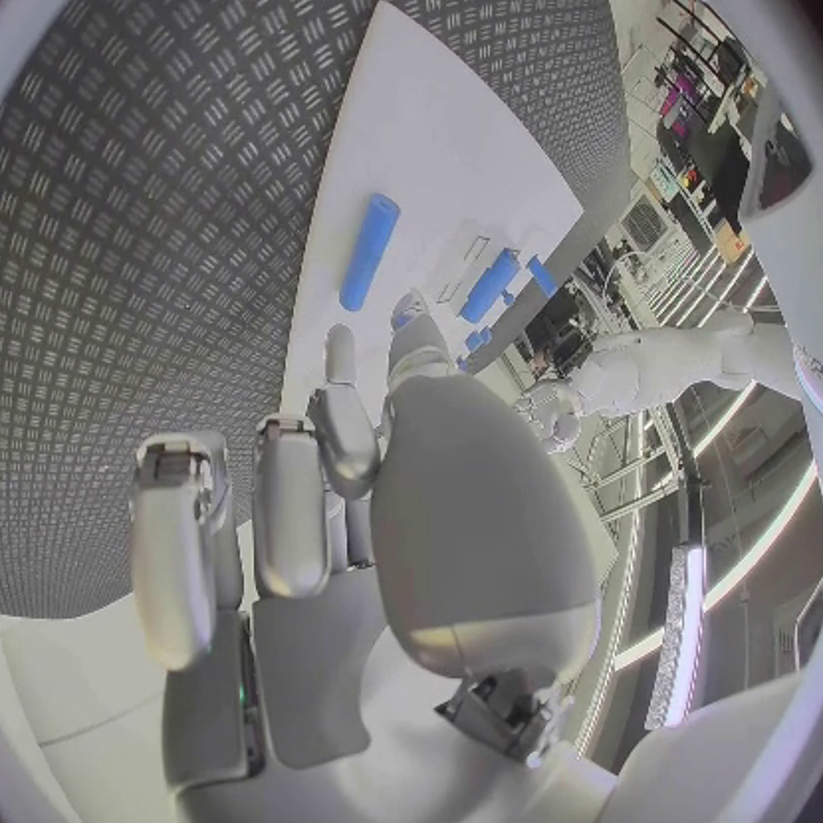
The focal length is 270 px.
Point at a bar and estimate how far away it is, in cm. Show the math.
Position in the image: (367, 252)
Edge pixels: (349, 310), (387, 197)
Size in the image = √((387 − 349)² + (310 − 197)²) = 119 px
Actual size ≈ 5.0 cm
Distance = focal length × actual size ÷ size in the image = 270 × 5.0 ÷ 119 = 11.3 cm
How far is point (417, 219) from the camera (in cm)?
13.6
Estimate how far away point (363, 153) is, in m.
0.09
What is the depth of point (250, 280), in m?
0.11
